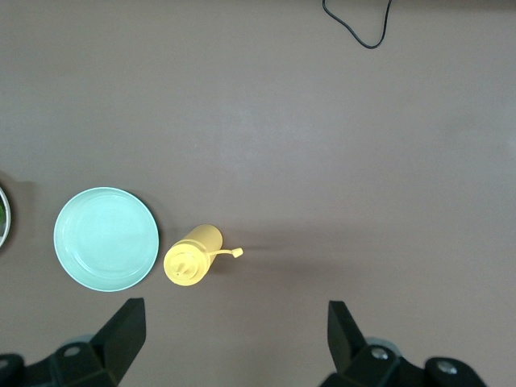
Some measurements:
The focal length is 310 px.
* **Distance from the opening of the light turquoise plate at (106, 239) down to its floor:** 1.6 centimetres
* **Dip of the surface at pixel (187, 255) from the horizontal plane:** 16°
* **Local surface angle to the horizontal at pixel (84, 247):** 3°
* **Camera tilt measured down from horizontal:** 86°
